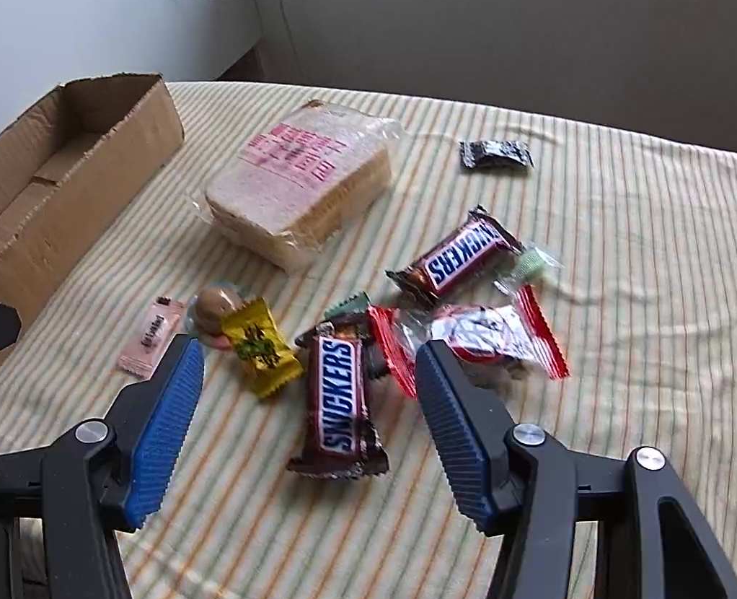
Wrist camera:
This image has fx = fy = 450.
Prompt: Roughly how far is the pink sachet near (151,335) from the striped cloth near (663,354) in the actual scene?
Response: Approximately 0.283 metres

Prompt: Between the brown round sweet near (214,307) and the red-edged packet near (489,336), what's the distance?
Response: Approximately 0.139 metres

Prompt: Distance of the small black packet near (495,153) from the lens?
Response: Approximately 0.289 metres

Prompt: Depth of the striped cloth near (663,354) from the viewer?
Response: Approximately 0.203 metres

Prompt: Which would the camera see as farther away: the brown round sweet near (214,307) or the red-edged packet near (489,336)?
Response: The brown round sweet

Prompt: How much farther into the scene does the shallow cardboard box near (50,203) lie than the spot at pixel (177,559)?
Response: Approximately 0.057 metres

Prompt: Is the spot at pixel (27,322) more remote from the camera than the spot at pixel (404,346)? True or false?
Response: True

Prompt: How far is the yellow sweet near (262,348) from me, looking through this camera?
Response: Approximately 0.211 metres

